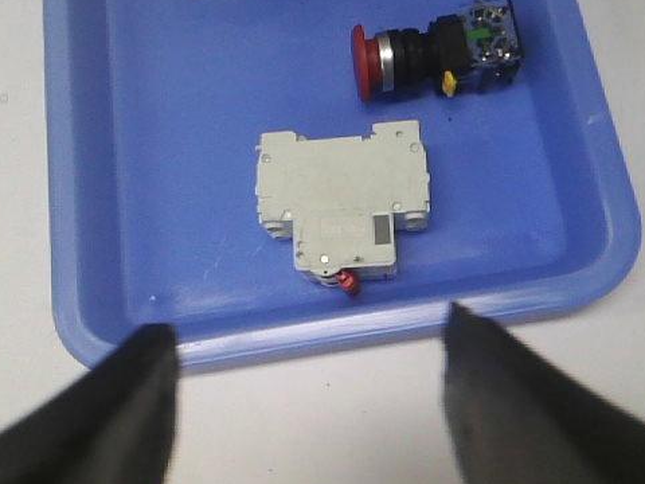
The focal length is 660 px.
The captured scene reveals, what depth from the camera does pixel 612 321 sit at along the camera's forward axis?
30.1 centimetres

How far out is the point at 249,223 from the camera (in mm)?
328

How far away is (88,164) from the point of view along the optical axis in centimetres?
32.7

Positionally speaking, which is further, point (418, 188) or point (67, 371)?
point (67, 371)

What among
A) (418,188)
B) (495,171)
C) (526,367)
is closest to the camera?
(526,367)

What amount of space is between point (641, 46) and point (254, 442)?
0.879 feet

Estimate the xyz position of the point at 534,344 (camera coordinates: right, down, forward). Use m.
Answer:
(0.095, 0.046, 0.302)

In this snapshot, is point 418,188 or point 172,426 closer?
point 172,426

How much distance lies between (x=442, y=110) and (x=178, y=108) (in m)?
0.139

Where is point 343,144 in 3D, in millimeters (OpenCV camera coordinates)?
(9, -44, 294)

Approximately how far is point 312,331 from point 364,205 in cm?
5.9

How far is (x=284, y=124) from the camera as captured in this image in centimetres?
33.8

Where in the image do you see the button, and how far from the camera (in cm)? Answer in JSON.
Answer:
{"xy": [432, 53], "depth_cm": 30.9}

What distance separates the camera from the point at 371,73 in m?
0.307

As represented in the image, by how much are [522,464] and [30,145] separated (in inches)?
13.26

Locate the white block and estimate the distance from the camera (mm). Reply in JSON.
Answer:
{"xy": [344, 200], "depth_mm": 288}

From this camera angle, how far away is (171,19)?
36.1cm

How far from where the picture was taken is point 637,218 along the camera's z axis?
278 mm

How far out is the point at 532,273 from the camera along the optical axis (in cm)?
29.1
